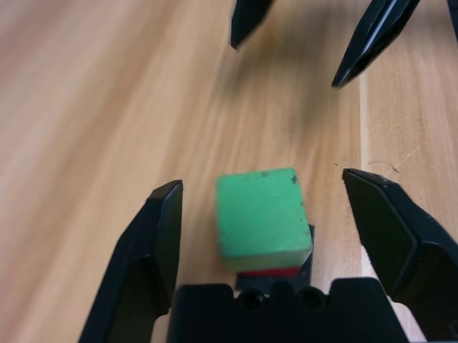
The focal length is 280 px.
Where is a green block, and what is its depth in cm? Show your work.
Position in the image: (262, 224)
Edge pixels: (218, 226), (305, 215)
Size in pixels = √((305 − 218)² + (226 − 215)²) = 88 px
Real size ≈ 4.1 cm
Depth = focal length × real size ÷ size in pixels = 280 × 4.1 ÷ 88 = 13.0 cm
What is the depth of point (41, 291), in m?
0.20
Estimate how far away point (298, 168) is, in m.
0.23
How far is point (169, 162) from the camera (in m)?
0.24
